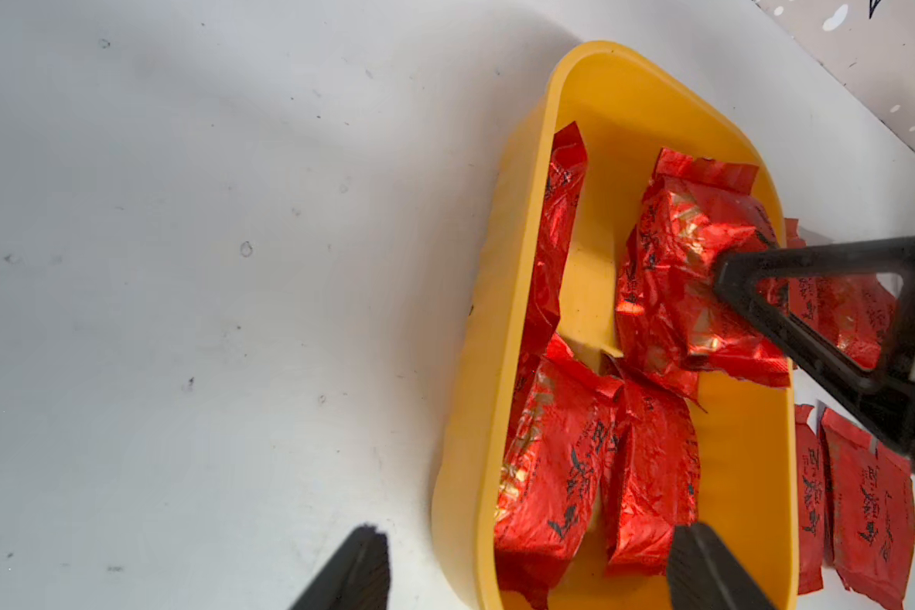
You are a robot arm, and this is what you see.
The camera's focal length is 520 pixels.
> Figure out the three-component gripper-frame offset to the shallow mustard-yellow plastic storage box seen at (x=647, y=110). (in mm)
60 right, 25 up, 216 forward
